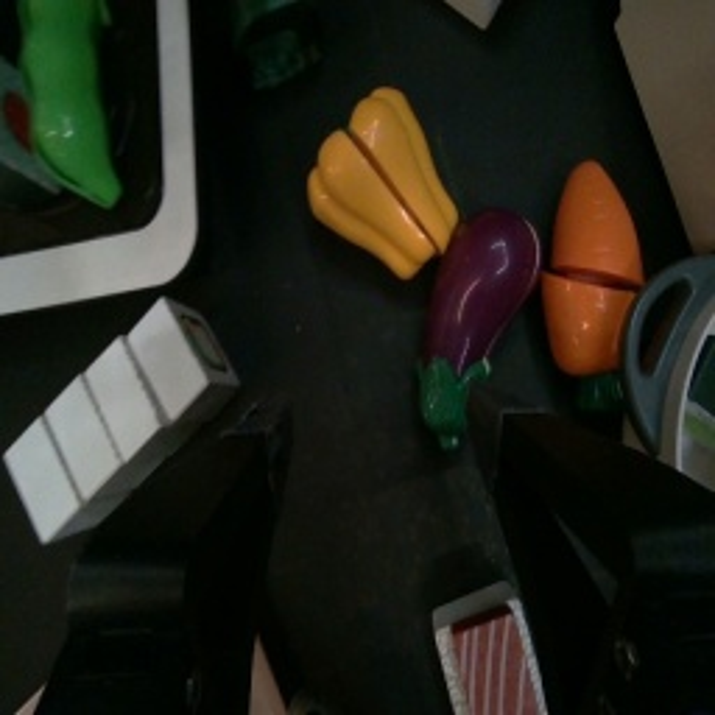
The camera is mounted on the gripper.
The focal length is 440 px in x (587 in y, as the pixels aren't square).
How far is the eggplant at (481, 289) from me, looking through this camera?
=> 7.0 inches
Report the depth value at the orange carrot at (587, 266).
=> 6.8 inches
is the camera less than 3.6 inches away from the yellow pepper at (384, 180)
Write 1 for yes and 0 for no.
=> 0
